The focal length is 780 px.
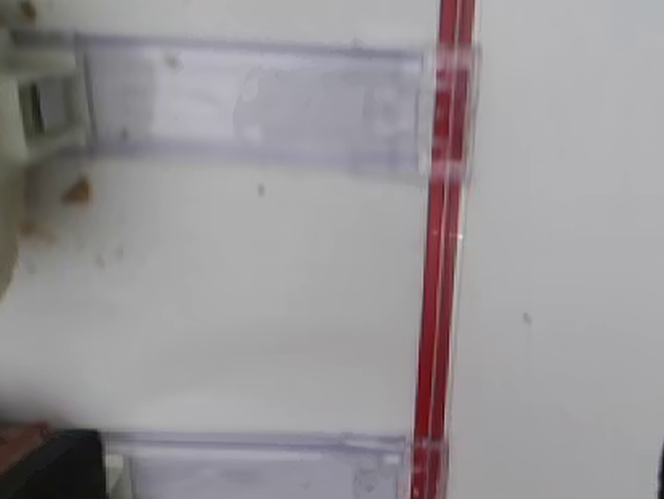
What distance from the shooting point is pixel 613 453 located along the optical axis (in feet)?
0.878

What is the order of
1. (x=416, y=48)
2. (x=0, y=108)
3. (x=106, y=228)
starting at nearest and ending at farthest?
(x=0, y=108)
(x=416, y=48)
(x=106, y=228)

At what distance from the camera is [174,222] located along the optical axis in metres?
0.251

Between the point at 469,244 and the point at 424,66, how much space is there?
0.057 m

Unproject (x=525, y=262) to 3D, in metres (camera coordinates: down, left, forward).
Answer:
(0.004, -0.062, 0.248)

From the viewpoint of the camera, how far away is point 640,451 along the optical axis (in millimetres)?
267

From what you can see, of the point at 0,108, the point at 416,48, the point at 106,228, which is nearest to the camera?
the point at 0,108

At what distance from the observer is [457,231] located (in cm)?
24.6

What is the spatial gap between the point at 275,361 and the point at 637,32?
0.500ft

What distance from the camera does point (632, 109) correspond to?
0.231 metres

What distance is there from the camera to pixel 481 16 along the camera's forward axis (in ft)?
0.740

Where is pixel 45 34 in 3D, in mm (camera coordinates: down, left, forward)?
(-62, 82, 236)

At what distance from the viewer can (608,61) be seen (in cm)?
22.7

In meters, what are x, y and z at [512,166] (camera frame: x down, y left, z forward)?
(-0.026, -0.055, 0.238)

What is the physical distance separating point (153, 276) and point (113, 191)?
1.17 inches

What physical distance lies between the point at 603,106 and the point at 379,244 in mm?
80

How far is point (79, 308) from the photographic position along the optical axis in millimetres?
262

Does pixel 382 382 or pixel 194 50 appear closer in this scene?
pixel 194 50

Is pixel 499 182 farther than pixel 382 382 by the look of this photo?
No

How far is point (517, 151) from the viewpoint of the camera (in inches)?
9.34

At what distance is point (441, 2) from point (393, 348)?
0.361 ft

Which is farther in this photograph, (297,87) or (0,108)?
(297,87)

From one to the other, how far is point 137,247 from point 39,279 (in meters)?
0.034
